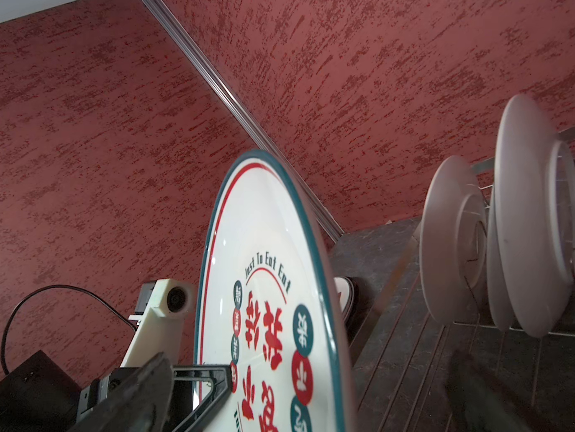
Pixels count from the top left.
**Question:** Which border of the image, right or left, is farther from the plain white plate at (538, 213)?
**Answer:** left

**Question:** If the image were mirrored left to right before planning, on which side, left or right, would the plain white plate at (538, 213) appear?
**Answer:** left

